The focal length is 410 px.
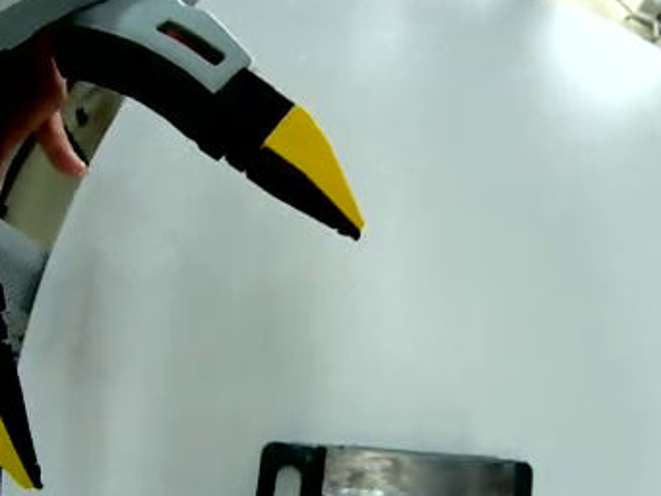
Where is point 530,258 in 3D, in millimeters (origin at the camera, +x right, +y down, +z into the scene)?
(128, 2, 245)

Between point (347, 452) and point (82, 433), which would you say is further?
point (82, 433)

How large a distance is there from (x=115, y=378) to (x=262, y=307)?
0.092 meters

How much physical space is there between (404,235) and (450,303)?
0.050 metres

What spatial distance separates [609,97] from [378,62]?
0.275 metres

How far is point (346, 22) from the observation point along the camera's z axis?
0.398 metres

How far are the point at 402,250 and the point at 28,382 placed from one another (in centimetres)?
24.1

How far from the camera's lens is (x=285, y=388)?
19.5 centimetres

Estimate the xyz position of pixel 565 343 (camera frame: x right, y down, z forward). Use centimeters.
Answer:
(14.2, 5.2, 21.4)

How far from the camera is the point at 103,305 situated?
216 mm

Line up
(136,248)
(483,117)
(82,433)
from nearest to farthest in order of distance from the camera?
(82,433) < (136,248) < (483,117)

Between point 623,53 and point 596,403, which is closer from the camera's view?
point 596,403

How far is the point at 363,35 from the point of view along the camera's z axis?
381 mm

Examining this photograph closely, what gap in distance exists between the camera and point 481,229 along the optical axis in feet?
0.834

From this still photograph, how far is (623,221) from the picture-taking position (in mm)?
273

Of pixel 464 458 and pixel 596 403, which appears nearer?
pixel 464 458

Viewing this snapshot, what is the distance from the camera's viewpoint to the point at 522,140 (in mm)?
308

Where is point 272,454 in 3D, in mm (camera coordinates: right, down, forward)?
(-28, 95, 172)

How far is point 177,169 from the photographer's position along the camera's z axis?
0.894 ft

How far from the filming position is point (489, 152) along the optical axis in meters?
0.295

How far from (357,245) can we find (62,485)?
219 mm

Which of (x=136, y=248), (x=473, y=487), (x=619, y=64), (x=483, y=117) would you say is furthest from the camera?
(x=619, y=64)

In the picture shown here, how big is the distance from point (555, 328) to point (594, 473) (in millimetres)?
91
